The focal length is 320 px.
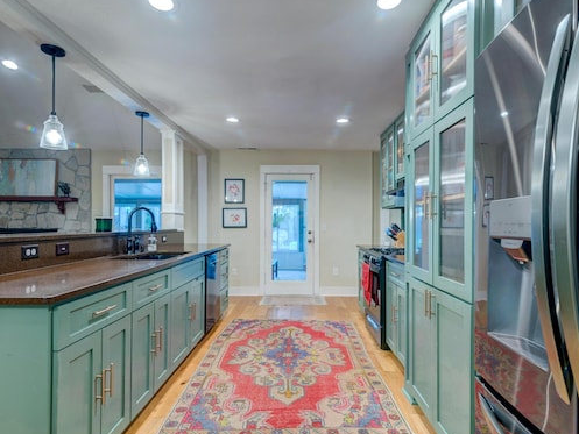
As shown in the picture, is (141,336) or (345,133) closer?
(141,336)

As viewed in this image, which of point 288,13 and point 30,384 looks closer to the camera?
point 30,384

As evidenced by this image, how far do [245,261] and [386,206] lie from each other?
259 centimetres

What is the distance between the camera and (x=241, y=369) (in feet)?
8.69

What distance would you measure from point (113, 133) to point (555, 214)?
5.58m

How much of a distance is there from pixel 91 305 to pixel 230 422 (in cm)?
110

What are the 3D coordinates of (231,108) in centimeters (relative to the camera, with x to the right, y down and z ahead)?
(-62, -116, 352)

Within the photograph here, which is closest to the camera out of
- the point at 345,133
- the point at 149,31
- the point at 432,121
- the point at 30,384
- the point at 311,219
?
the point at 30,384

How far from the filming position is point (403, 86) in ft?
9.38

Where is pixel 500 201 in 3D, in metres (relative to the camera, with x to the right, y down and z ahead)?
(0.63, -0.05, 0.96)

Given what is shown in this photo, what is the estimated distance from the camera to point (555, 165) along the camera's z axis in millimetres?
653

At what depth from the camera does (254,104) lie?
133 inches

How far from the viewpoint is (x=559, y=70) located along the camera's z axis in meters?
0.68

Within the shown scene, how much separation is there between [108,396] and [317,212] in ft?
13.7

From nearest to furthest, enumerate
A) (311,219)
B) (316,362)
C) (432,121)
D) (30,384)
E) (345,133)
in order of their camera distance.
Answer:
(30,384) < (432,121) < (316,362) < (345,133) < (311,219)

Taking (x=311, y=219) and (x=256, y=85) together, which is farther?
(x=311, y=219)

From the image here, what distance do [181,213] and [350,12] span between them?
10.5ft

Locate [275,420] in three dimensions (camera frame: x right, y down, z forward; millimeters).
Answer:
(-83, 1249, 1962)

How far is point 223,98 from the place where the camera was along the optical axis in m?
3.24

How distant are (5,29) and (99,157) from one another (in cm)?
313

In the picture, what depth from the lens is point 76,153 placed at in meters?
5.61

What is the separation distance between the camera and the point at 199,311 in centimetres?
311

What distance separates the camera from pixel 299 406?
2109 millimetres
